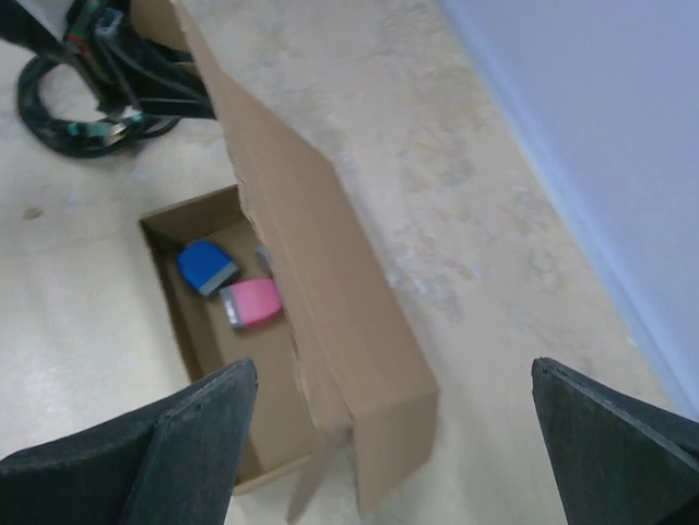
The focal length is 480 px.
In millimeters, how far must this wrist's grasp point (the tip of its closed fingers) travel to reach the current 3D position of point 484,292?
396

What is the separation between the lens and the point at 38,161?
21.07 inches

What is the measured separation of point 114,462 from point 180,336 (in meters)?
0.389

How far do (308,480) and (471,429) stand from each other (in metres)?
0.163

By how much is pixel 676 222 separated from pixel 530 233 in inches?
6.11

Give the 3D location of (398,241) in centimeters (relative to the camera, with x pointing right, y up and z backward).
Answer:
(5.6, 2.4, -53.5)

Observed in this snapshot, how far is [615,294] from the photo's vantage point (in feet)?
1.747

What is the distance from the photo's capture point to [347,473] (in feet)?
1.432

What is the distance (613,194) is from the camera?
525 millimetres

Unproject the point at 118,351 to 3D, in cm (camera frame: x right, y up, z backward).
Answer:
(-21.4, -8.3, -46.5)

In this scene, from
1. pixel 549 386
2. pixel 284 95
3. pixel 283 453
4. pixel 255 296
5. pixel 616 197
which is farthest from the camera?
pixel 284 95

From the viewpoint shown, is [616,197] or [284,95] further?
[284,95]

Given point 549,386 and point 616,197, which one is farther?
point 616,197

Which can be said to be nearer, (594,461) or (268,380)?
(594,461)

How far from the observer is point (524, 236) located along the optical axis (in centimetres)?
55.1

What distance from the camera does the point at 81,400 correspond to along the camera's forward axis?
17.53 inches

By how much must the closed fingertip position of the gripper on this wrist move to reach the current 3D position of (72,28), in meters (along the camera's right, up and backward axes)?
(-0.187, 0.174, -0.170)

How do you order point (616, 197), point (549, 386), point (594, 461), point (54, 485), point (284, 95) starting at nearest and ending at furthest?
1. point (54, 485)
2. point (594, 461)
3. point (549, 386)
4. point (616, 197)
5. point (284, 95)

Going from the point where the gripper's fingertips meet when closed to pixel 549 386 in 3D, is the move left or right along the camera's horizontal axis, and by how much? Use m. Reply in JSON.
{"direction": "right", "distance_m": 0.041}

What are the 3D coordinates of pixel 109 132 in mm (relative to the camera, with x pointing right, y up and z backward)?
(-243, 132, -512)

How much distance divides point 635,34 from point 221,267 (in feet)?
1.546

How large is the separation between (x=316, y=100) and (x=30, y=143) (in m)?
0.314

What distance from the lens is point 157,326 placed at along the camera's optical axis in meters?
0.477

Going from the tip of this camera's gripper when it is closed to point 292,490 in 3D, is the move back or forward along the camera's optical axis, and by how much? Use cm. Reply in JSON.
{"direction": "forward", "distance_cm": 27.9}

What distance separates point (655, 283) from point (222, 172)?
19.92 inches

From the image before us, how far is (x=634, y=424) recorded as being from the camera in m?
0.080

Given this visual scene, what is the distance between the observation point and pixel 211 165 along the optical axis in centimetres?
55.2
